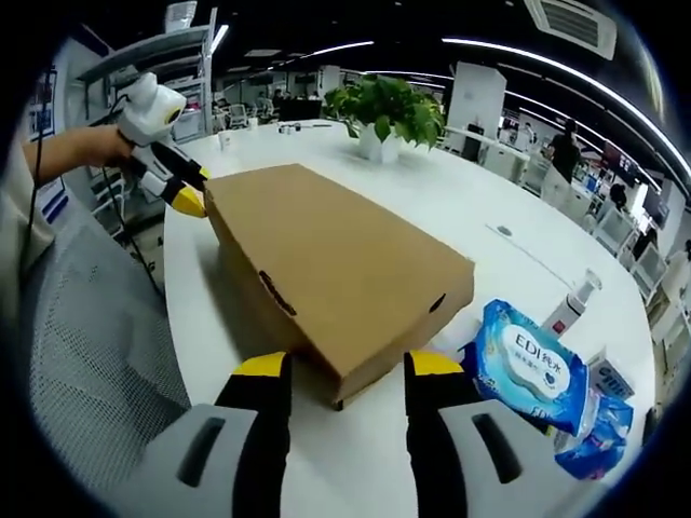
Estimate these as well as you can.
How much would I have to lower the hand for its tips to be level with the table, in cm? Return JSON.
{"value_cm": 8.0}

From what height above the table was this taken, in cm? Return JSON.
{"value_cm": 20.3}

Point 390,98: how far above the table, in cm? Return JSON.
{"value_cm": 21.5}

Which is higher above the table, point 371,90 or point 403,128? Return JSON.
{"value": "point 371,90"}

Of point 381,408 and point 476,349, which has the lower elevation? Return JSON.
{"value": "point 381,408"}

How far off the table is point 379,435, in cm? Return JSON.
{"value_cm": 0.0}

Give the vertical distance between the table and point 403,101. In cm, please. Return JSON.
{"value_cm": 21.3}

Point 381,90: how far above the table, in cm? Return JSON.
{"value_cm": 23.6}

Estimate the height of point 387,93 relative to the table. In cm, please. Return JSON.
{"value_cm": 23.0}

